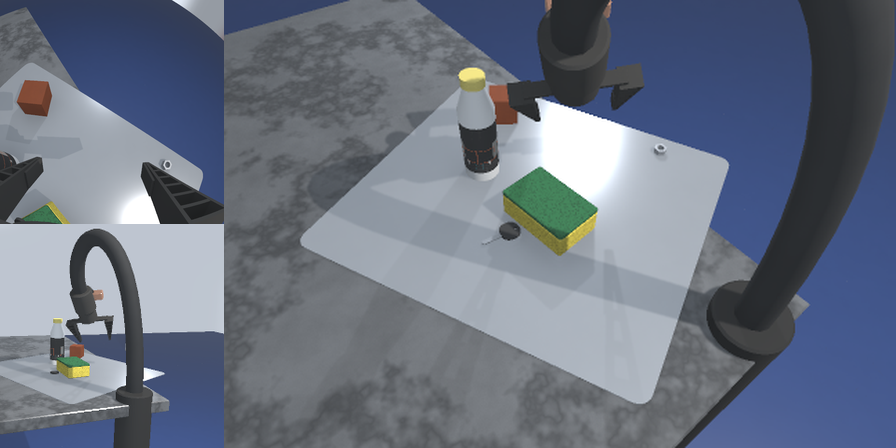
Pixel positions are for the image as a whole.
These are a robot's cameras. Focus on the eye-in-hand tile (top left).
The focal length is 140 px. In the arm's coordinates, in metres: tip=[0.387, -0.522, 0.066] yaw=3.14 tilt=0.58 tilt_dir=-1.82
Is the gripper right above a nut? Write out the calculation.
Nut: pixel (168, 165)
Where the gripper would land: (86, 172)
Error right in the picture ≈ 0.140 m
Error up in the picture ≈ 0.011 m
Picture right, in the arm's axes = (cos(yaw), sin(yaw)) = (cos(3.14), sin(3.14)) = (-1.000, 0.002)
Picture up, in the arm's axes = (-sin(yaw), cos(yaw)) = (-0.002, -1.000)
Move = error right × picture right + error up × picture up = 0.140 × (-1.000, 0.002) + 0.011 × (-0.002, -1.000) = (-0.140, -0.011) m
Goal = tip + move = (0.387, -0.522) + (-0.140, -0.011) = (0.247, -0.533) m
Distance to move = √((-0.140)² + (-0.011)²) = 0.140 m
Lined up (within 0.02 m)? 0.140 ≥ 0.02, so no
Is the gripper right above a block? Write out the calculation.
Block: pixel (35, 98)
Where the gripper would land: (86, 172)
Error right in the picture ≈ -0.087 m
Error up in the picture ≈ 0.095 m
Picture right, in the arm's axes = (cos(yaw), sin(yaw)) = (cos(3.14), sin(3.14)) = (-1.000, 0.002)
Picture up, in the arm's axes = (-sin(yaw), cos(yaw)) = (-0.002, -1.000)
Move = error right × picture right + error up × picture up = -0.087 × (-1.000, 0.002) + 0.095 × (-0.002, -1.000) = (0.087, -0.095) m
Goal = tip + move = (0.387, -0.522) + (0.087, -0.095) = (0.474, -0.617) m
Distance to move = √(0.087² + (-0.095)²) = 0.129 m
Lined up (within 0.02 m)? 0.129 ≥ 0.02, so no
